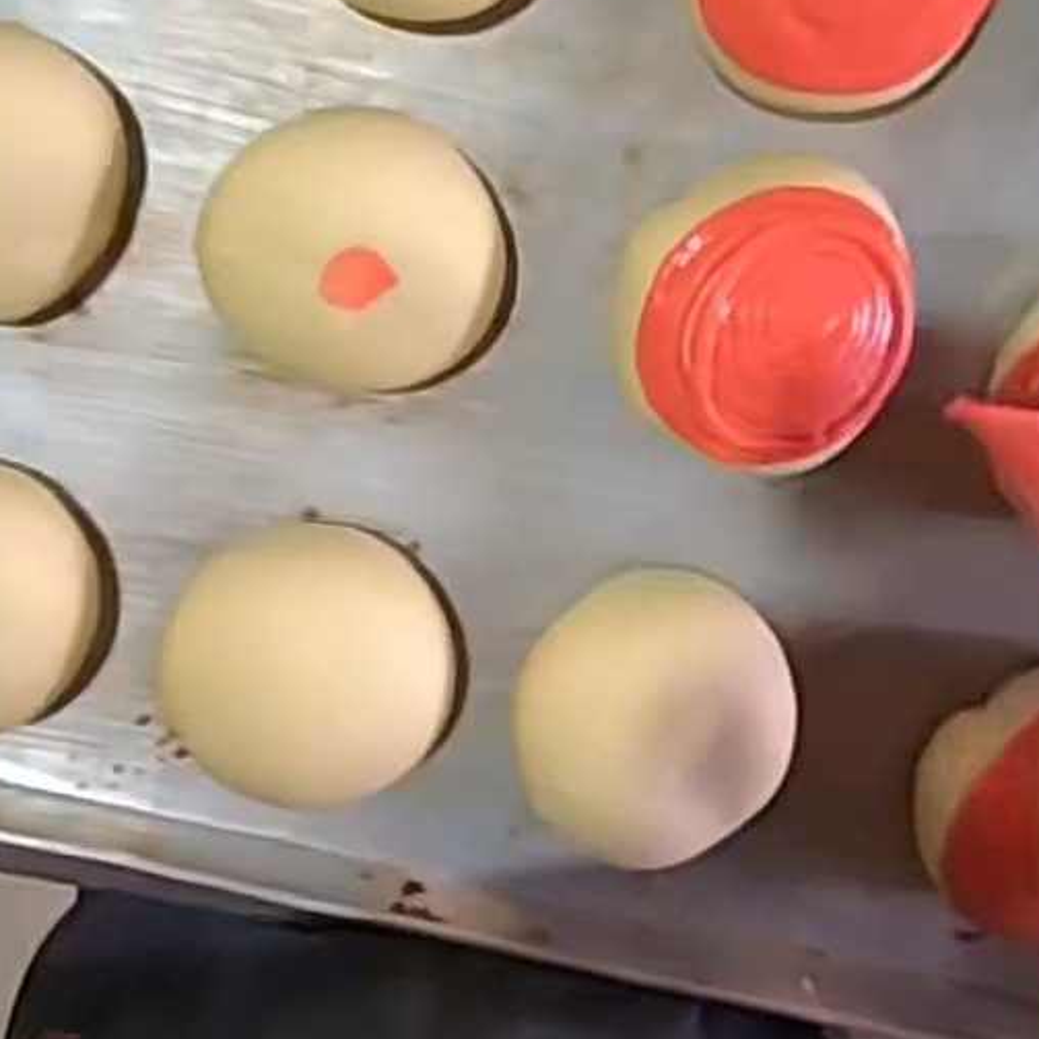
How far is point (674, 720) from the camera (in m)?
0.454
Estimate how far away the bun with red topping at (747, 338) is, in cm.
44.8
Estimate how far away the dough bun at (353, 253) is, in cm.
44.5
